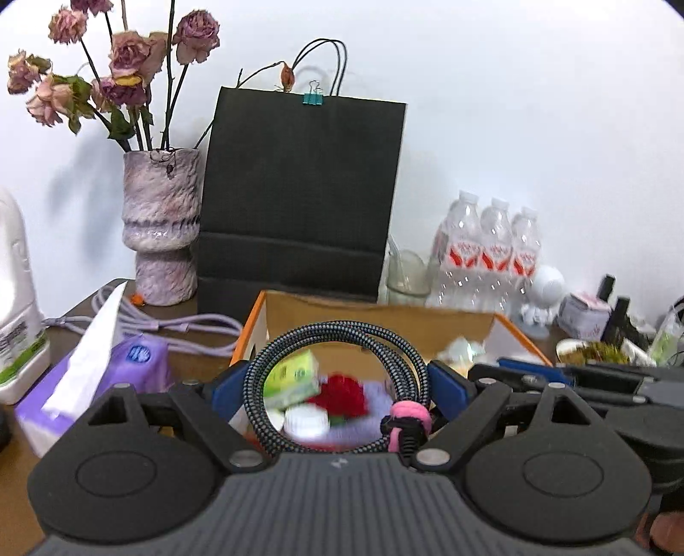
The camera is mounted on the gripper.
<question>between the open cardboard box at pixel (376, 310) and the white cap at pixel (306, 421) which is further from camera</question>
<answer>open cardboard box</answer>
<question>between pixel (253, 156) and the tissue pack at pixel (98, 377) which is further from camera</question>
<answer>pixel (253, 156)</answer>
<question>between the black paper bag at pixel (299, 197) and the green packet at pixel (295, 377) which is further from camera</question>
<answer>black paper bag</answer>
<question>between pixel (437, 173) and pixel (204, 271) which is further from camera</question>
<answer>pixel (437, 173)</answer>
<question>between pixel (530, 137) and pixel (337, 365) which is further from camera</question>
<answer>pixel (530, 137)</answer>
<question>Say the depth of pixel (504, 130). I need it in mm. Number only.</question>
<answer>462</answer>
<question>Is pixel (487, 199) more than 1000 mm from where the picture was taken?</question>
<answer>No</answer>
